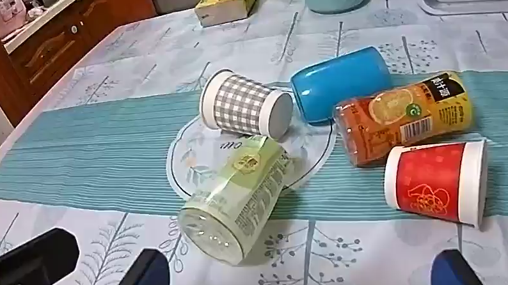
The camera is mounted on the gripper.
(1) Suppose I mirror this picture across its vertical axis. Would the red paper cup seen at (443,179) then appear on the right or left?
Solution: left
(2) Someone sees this photo directly on a screen. Which half, right or left, should they look at to find the red paper cup?
Solution: right
